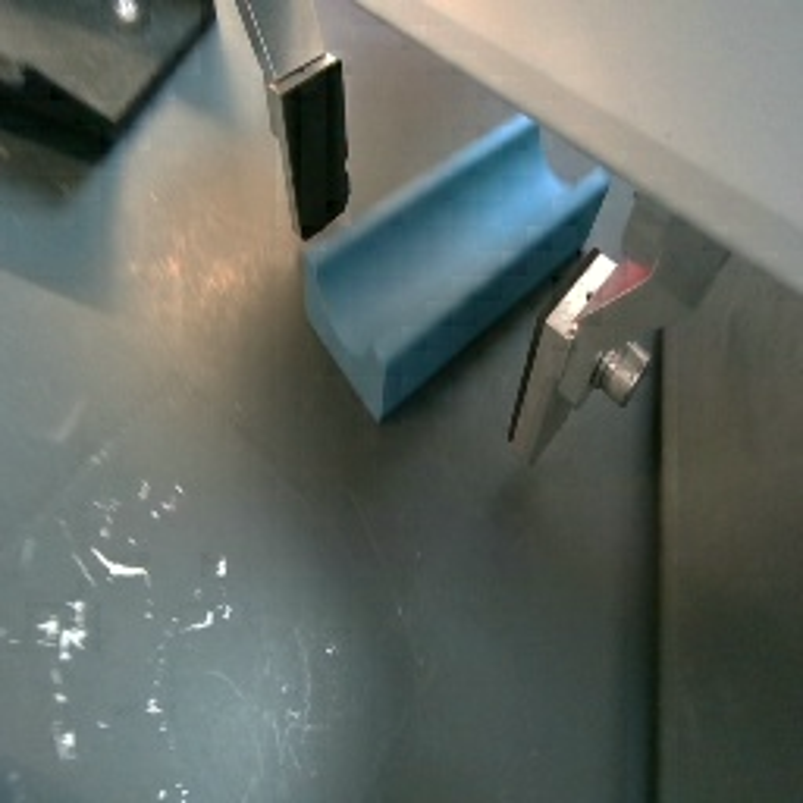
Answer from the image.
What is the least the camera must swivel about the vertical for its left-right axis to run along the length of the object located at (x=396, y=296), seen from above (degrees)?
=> 39°
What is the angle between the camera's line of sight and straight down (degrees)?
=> 33°
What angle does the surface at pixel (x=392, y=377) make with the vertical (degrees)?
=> 1°
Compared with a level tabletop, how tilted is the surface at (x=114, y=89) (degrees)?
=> 1°
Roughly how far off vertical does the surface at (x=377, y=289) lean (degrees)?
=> 78°
